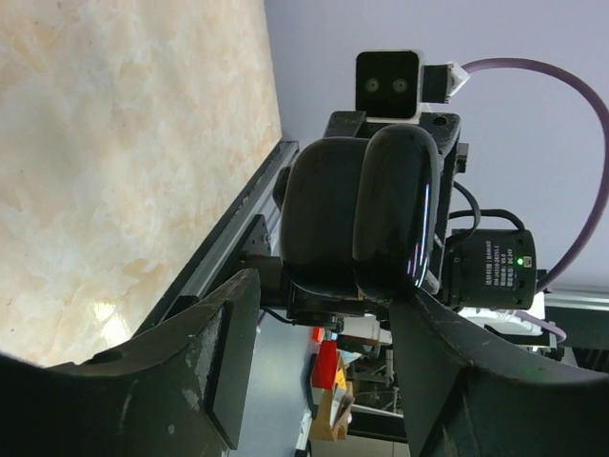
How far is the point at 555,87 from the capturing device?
1.869 ft

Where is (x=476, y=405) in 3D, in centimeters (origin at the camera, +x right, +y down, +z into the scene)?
(2.6, 2.7, 6.1)

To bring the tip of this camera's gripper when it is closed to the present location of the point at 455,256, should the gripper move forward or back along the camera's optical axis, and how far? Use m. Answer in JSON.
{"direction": "forward", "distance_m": 0.124}

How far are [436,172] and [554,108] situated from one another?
0.596 m

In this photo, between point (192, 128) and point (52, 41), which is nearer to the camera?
point (52, 41)

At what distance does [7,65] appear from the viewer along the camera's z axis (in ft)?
0.703

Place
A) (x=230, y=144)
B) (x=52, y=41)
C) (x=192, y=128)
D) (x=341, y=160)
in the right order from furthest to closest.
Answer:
(x=230, y=144)
(x=192, y=128)
(x=52, y=41)
(x=341, y=160)

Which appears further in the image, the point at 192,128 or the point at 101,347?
the point at 192,128

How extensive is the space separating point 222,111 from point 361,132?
0.863ft

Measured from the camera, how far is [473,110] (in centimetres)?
61.9

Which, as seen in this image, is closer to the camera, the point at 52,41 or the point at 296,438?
the point at 52,41

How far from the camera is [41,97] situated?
0.770 feet

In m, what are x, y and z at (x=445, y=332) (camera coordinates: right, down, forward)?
(0.031, 0.023, 0.088)

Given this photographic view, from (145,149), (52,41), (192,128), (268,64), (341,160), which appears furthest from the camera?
(268,64)

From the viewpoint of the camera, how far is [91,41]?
0.876 ft

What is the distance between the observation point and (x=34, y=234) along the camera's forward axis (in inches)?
9.23

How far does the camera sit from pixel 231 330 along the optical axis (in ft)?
0.330

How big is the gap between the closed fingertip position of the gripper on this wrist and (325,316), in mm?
283

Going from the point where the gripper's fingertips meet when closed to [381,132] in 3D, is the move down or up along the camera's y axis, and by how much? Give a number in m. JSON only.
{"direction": "up", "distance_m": 0.047}

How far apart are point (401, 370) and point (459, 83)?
0.725ft

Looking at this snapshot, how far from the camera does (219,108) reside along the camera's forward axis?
1.453 ft

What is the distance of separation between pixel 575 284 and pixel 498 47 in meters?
0.454

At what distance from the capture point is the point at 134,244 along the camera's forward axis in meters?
0.318

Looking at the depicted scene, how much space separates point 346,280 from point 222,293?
3.9 centimetres

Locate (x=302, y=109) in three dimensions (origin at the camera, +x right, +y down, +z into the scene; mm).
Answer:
(-4, -198, 689)

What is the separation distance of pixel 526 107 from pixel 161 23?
51.7 cm

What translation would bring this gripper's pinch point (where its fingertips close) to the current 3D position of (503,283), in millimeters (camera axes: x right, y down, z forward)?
(124, 16, 113)
